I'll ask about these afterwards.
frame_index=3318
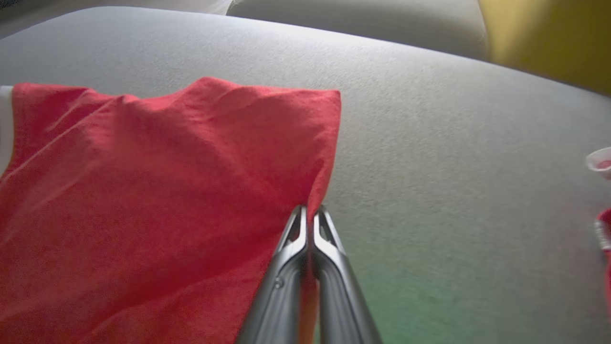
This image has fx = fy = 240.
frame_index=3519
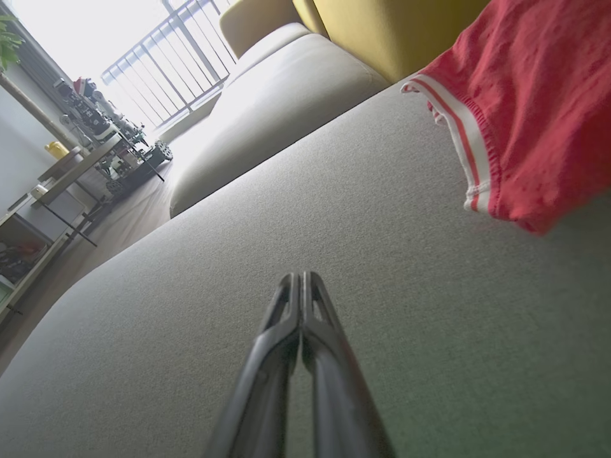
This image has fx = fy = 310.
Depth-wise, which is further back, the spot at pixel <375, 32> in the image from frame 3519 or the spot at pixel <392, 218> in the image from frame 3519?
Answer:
the spot at pixel <375, 32> in the image from frame 3519
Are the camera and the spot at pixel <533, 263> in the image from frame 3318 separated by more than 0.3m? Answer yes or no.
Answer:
no
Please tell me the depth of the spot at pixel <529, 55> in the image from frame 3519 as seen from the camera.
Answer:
0.181m
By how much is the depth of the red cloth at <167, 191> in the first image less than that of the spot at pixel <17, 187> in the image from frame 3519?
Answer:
2.340m
